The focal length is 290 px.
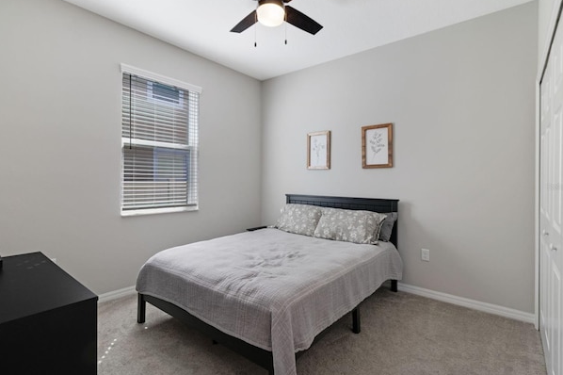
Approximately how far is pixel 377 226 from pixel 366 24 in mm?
2029

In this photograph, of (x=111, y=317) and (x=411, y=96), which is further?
(x=411, y=96)

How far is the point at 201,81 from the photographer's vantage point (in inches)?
147

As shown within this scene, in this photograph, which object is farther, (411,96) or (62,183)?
(411,96)

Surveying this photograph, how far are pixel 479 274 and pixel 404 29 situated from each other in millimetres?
2523

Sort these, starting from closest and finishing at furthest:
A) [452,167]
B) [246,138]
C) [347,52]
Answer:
1. [452,167]
2. [347,52]
3. [246,138]

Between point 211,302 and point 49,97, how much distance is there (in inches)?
89.4

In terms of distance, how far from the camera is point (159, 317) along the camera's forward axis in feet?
8.40

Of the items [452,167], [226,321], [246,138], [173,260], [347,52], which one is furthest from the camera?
[246,138]

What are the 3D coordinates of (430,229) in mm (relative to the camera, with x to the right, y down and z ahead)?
(1548, 435, 3069)

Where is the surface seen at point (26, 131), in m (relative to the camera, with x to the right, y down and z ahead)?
(-2.10, -0.46, 2.41)

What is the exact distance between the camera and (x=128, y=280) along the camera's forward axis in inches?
121

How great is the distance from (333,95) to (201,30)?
5.69ft

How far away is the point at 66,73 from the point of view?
2624 mm

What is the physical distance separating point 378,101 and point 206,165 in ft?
7.37

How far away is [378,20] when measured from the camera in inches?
112

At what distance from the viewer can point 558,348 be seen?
1.43 meters

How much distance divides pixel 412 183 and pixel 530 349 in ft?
5.39

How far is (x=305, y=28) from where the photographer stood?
2530 mm

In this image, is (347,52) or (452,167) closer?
(452,167)

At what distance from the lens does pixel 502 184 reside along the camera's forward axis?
2674mm

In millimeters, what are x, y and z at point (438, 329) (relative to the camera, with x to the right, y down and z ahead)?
(1277, 1155, 2413)

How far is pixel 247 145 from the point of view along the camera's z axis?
439 centimetres
